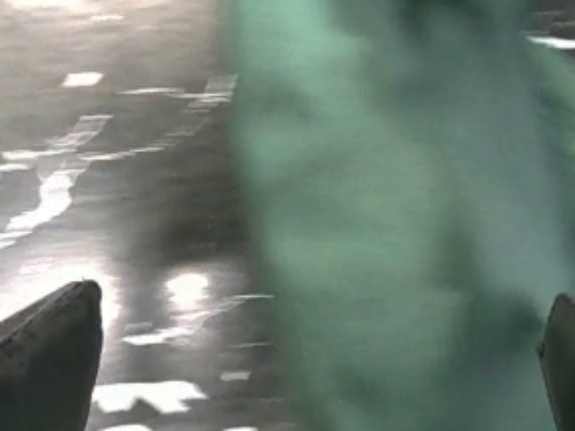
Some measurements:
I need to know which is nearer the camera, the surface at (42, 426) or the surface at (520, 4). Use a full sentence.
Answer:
Depth-wise, of the surface at (42, 426) and the surface at (520, 4), the nearer is the surface at (42, 426).
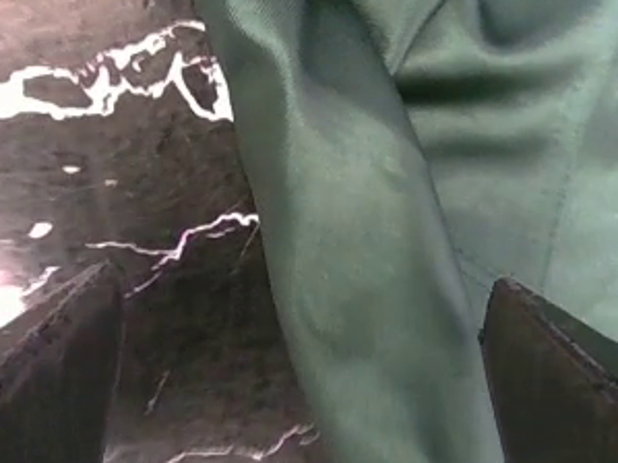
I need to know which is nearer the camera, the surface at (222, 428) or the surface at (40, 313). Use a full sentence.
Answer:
Depth-wise, of the surface at (222, 428) and the surface at (40, 313), the nearer is the surface at (40, 313).
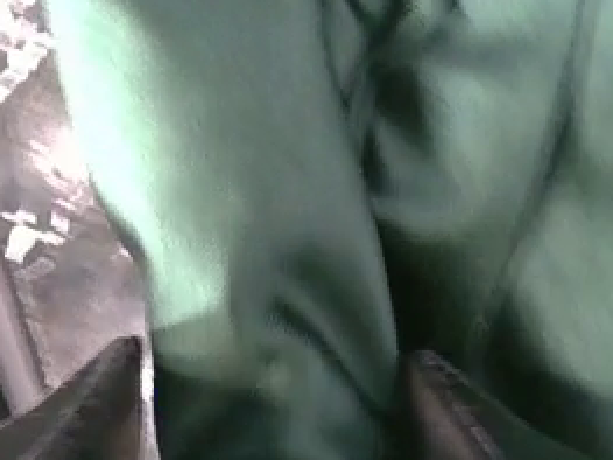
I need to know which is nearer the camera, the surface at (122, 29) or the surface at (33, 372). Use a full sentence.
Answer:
Depth-wise, of the surface at (122, 29) and the surface at (33, 372), the nearer is the surface at (122, 29).
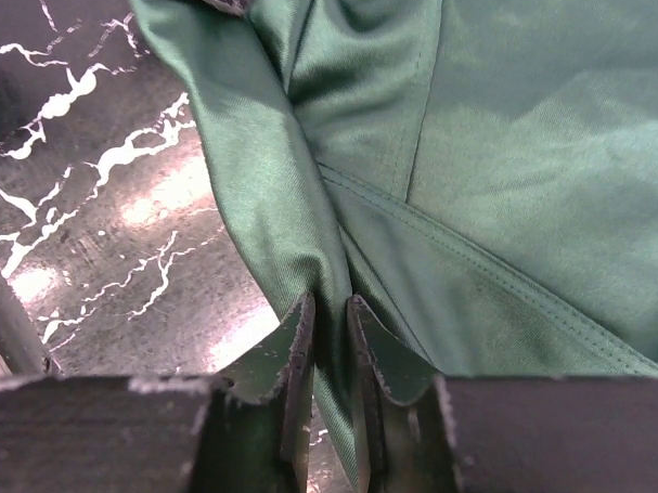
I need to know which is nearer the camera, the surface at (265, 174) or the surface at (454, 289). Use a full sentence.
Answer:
Depth-wise, of the surface at (265, 174) and the surface at (454, 289), the nearer is the surface at (265, 174).
